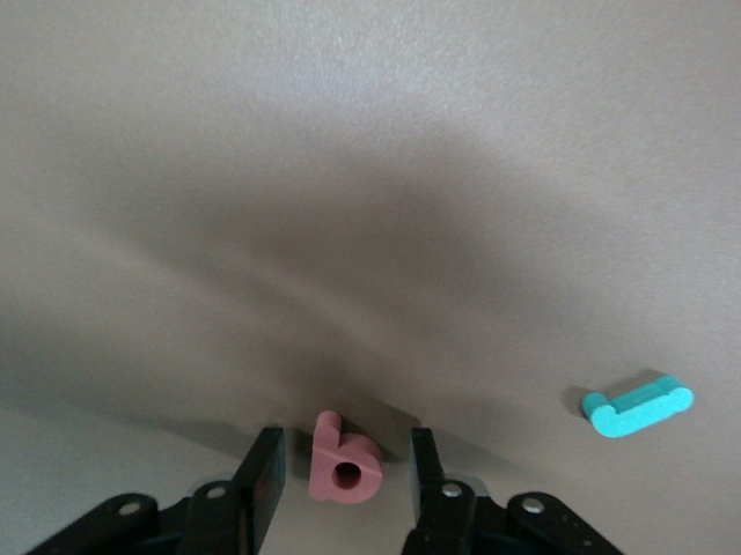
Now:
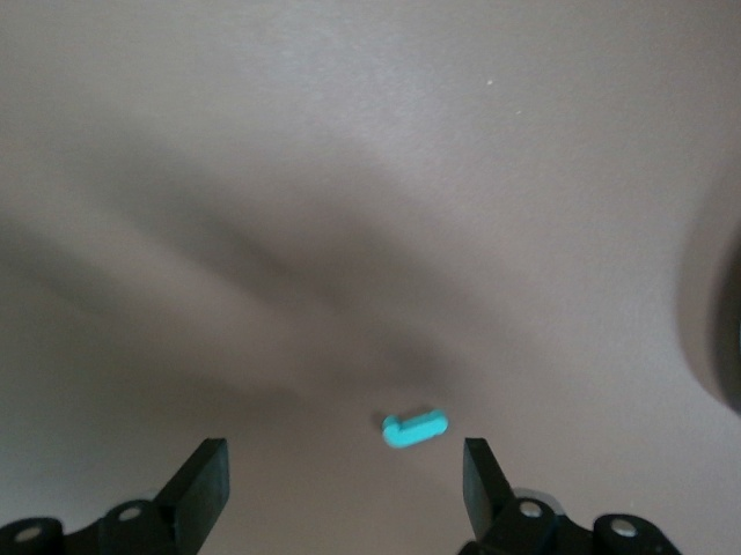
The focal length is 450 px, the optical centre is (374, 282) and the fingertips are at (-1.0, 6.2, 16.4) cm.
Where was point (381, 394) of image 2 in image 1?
[572, 360]
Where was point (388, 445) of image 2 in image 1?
[603, 435]
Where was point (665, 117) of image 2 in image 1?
out of view
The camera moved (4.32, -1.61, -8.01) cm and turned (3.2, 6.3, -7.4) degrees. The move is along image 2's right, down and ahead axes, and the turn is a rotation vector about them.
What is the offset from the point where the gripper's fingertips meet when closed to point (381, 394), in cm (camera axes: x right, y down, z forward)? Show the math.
Same point in image 1: (572, 360)
Lens distortion: small
Without the rotation = (572, 360) rotated by (-3.2, -6.3, 7.4) degrees = (505, 404)
Parallax in x = 505 − 381 = 124 px
Pixels from centre = 505 − 374 = 131 px
Depth = (focal length × move right − pixels from centre × move ahead) / parallax = (450 × 4.32 − 131 × (-8.01)) / 124 = (1944 − (-1049.31)) / 124 = 2993.31 / 124 = 24.1 cm
Right of the camera = (x − centre x) × depth / focal length = (381 − 374) × 24.1 / 450 = 0.4 cm
Down from the camera = (y − centre y) × depth / focal length = (394 − 282) × 24.1 / 450 = 6.0 cm
Offset = (right, down, depth) − fingertips = (0.4, 6.0, 24.1) − (-1.0, 6.2, 16.4) = (1.4, -0.2, 7.7) cm
Would closing now pinch that exact spot? no
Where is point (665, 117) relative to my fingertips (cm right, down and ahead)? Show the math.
Same point in image 1: out of view, so can't triangulate
Depth by eye ≈ 20.4 cm
Right of the camera ≈ 13.4 cm
Down from the camera ≈ -7.6 cm
Offset = (right, down, depth) − fingertips = (13.4, -7.6, 20.4) − (-1.0, 6.2, 16.4) = (14.4, -13.8, 4.0) cm
Would closing now pinch that exact spot? no
